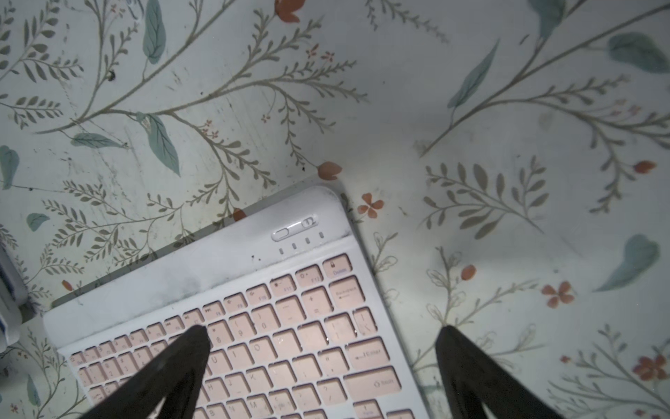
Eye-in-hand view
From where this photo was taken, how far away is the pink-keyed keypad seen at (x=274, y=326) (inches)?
Looks like 5.5 in.

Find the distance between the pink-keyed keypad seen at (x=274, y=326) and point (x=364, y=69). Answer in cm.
13.8 cm

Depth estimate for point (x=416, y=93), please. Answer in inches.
It's roughly 4.1 in from the lens.

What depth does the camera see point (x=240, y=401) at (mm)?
155 mm or so.

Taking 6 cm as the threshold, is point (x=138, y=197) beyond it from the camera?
yes

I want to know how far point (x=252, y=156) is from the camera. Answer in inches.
Looks like 5.0 in.

